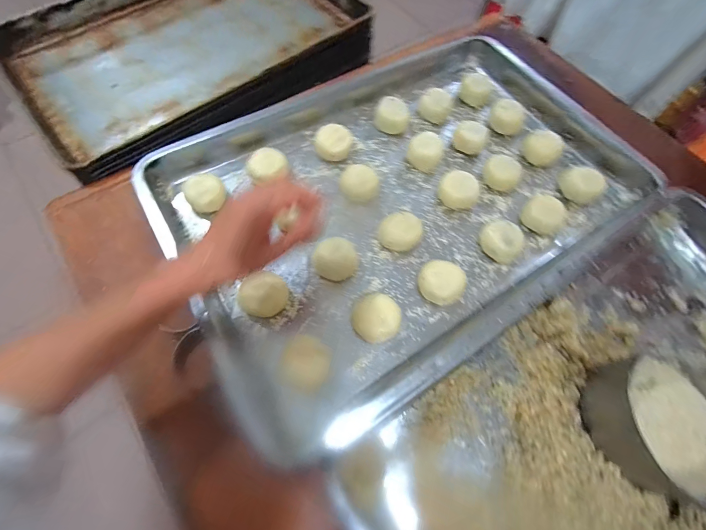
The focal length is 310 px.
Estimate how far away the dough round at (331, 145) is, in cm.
44.1
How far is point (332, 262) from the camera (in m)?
0.350
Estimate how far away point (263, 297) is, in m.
0.327
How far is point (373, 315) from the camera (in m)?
0.341
